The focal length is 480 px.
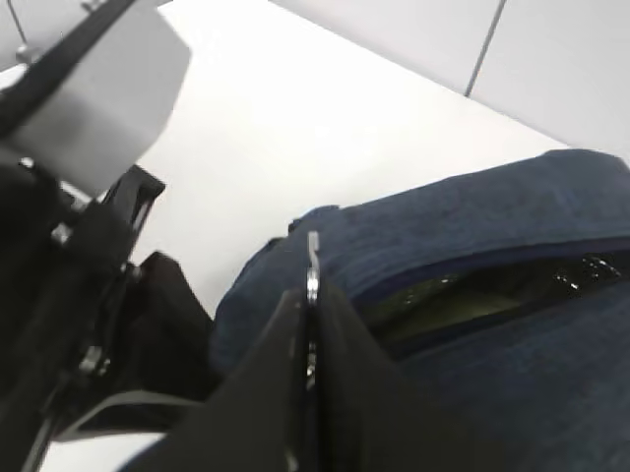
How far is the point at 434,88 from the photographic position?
0.57 metres

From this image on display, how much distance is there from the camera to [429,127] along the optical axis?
526 mm

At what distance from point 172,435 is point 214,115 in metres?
0.49

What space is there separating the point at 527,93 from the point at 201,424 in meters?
0.55

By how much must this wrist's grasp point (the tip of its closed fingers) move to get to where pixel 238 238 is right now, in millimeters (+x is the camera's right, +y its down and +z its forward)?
(-67, -8, 299)

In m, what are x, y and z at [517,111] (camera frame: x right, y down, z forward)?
(0.226, -0.120, 0.549)

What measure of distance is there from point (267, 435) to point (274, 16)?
684 millimetres

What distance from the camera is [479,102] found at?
1.879 ft

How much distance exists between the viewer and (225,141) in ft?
1.65

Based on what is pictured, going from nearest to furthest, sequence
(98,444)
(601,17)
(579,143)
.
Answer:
(98,444) < (601,17) < (579,143)

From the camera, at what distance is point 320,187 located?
1.520ft

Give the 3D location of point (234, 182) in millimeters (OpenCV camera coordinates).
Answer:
(-79, -34, 463)

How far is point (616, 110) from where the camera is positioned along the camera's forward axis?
1.570 ft

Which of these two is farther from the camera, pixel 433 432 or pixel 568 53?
pixel 568 53

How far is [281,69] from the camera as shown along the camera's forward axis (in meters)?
0.59

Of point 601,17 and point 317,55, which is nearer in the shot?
point 601,17

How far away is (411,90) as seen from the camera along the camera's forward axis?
569mm

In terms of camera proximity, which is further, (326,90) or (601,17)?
(326,90)

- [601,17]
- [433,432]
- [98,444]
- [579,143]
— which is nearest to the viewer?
[433,432]

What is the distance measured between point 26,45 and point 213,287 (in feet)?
1.30

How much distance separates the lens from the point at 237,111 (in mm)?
535

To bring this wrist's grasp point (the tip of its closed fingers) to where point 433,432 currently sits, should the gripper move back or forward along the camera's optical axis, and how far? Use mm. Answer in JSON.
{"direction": "back", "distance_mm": 57}

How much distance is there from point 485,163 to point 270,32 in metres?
0.34

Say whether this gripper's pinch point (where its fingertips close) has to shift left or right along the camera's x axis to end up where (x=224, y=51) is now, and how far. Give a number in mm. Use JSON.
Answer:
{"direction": "left", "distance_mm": 115}

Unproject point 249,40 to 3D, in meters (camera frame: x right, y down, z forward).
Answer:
(-0.088, -0.230, 0.629)

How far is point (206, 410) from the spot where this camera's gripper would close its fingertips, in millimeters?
53

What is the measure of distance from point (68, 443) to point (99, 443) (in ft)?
0.07
